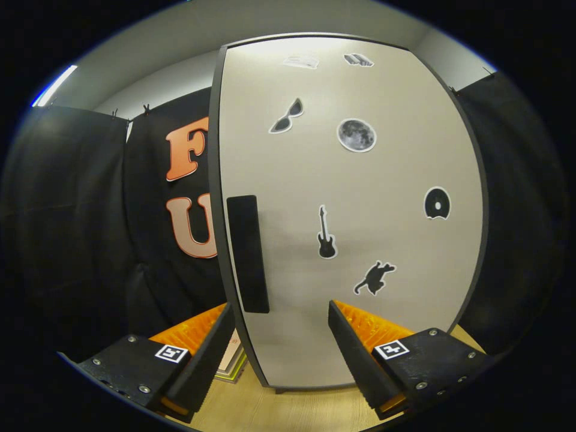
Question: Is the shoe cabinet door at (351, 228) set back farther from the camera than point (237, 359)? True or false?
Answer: False

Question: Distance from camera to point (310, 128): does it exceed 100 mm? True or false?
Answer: True

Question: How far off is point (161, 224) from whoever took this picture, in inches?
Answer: Approx. 31.8 in

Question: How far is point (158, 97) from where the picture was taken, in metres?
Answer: Approx. 0.705 m

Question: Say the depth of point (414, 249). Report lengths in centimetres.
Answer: Approx. 19.9 cm

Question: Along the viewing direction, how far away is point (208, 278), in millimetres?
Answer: Approx. 853 mm

